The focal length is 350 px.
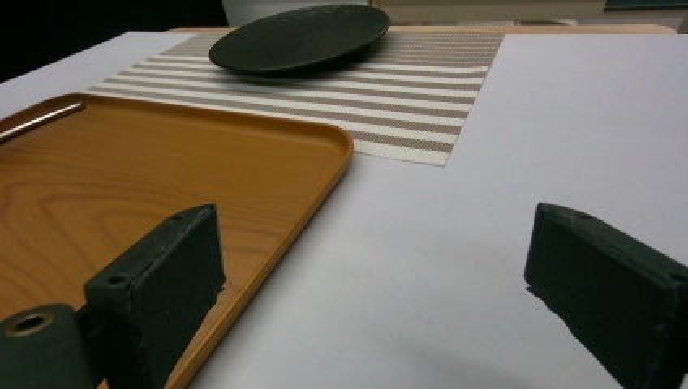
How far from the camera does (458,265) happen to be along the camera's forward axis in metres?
0.165

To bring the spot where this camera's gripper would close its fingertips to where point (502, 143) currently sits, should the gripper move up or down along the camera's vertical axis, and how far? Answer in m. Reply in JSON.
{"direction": "up", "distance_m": 0.040}

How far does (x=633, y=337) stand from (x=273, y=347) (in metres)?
0.122

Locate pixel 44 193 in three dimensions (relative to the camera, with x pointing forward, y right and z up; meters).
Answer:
(0.255, -0.218, 0.000)

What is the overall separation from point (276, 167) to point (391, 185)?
8.0 centimetres

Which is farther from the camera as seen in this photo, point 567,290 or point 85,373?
point 567,290

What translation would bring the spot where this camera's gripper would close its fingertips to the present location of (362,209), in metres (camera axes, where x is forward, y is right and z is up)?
(0.091, 0.002, -0.003)

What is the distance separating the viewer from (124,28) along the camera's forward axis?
3.873ft

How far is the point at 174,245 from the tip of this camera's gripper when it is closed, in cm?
6.0

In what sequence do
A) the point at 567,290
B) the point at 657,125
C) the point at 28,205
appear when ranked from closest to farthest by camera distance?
the point at 567,290 < the point at 657,125 < the point at 28,205

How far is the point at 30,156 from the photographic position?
30.5 cm

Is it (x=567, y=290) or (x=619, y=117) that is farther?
(x=619, y=117)

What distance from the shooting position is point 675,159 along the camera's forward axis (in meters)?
0.198

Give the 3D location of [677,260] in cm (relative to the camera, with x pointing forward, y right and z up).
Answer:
(15.1, 14.4, -2.9)

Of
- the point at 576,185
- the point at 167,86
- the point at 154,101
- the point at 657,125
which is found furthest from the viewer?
the point at 167,86

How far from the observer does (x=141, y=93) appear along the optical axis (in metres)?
0.392

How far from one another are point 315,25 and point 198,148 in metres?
0.261

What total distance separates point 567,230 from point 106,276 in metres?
0.095

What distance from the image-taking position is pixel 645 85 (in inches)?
10.27

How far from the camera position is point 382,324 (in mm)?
148

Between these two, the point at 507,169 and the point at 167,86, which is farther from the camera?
the point at 167,86

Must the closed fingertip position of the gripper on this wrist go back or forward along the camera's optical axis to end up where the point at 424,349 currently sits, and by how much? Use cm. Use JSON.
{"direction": "forward", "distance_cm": 2.5}

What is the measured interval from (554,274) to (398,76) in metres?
0.276

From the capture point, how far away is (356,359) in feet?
0.454

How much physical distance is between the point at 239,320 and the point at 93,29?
1.320 metres

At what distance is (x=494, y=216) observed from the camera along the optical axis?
0.606ft

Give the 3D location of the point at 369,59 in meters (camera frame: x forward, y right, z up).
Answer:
(0.373, 0.027, 0.143)
